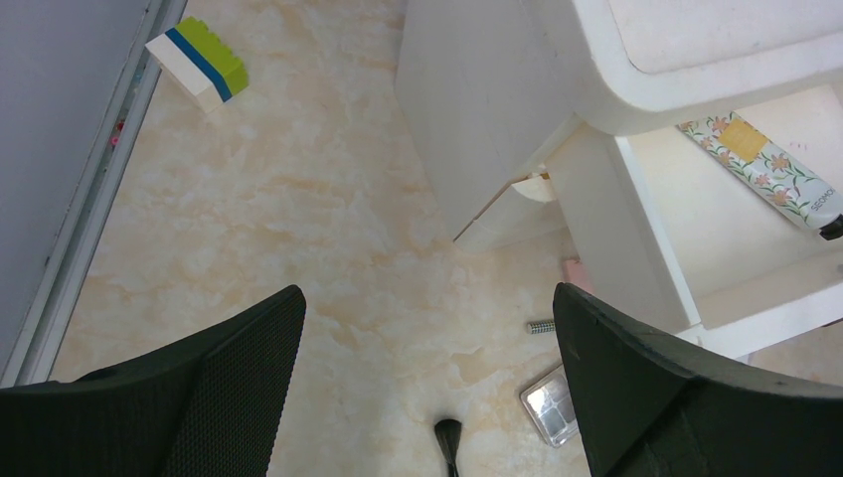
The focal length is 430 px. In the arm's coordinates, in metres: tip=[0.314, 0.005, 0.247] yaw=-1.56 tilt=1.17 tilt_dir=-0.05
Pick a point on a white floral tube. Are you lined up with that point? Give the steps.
White floral tube: pixel (782, 181)
Where the gripper would land, going straight down: (384, 339)
Offset right in the picture ≈ 0.220 m
Offset up in the picture ≈ 0.083 m
Picture right, in the arm's axes = (cos(yaw), sin(yaw)) = (cos(-1.56), sin(-1.56)) = (0.011, -1.000)
Picture up, in the arm's axes = (-sin(yaw), cos(yaw)) = (1.000, 0.011)
Move = offset right × picture right + offset up × picture up = 0.220 × (0.011, -1.000) + 0.083 × (1.000, 0.011) = (0.085, -0.219) m
Target = tip + move = (0.314, 0.005) + (0.085, -0.219) = (0.399, -0.214) m
Distance to move = √(0.085² + (-0.219)²) = 0.235 m
Lined up (within 0.02 m)? 0.235 ≥ 0.02, so no
